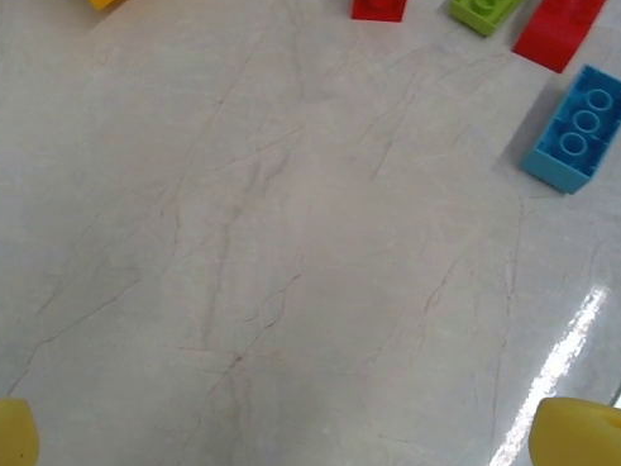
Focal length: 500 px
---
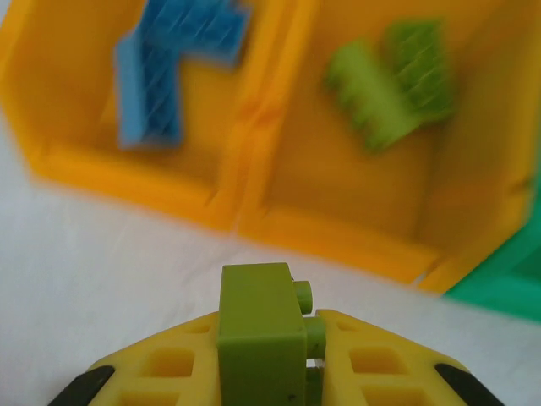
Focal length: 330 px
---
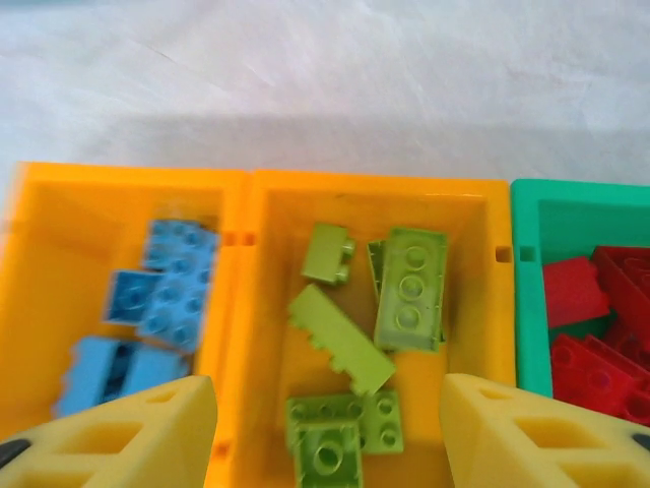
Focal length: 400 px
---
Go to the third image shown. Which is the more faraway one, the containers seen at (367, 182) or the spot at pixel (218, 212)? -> spot at pixel (218, 212)
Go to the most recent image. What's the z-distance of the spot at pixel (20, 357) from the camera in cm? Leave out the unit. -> 20
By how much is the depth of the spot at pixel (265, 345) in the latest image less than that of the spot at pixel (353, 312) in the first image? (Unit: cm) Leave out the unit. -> 6
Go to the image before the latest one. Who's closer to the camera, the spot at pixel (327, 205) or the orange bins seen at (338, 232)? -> orange bins seen at (338, 232)
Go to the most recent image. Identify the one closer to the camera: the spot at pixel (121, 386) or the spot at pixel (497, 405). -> spot at pixel (497, 405)
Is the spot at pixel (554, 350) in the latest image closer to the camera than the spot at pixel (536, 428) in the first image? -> No.
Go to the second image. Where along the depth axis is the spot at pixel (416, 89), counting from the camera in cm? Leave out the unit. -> 19
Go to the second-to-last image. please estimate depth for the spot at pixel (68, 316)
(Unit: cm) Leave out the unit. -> 21
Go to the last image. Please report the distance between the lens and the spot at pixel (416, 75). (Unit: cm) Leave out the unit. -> 28
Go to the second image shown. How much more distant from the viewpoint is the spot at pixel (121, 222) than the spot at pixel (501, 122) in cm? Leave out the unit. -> 6
